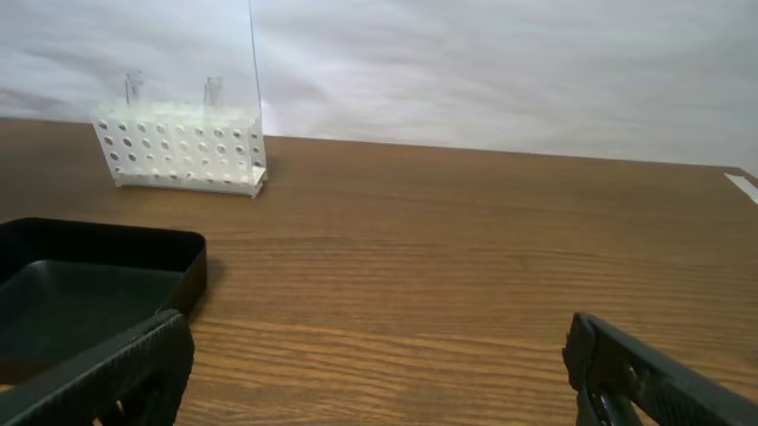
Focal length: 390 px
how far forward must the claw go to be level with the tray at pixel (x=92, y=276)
About 201 millimetres
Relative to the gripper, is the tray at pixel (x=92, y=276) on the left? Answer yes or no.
Yes
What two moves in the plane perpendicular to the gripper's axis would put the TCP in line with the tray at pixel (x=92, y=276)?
259 millimetres left and 137 millimetres down
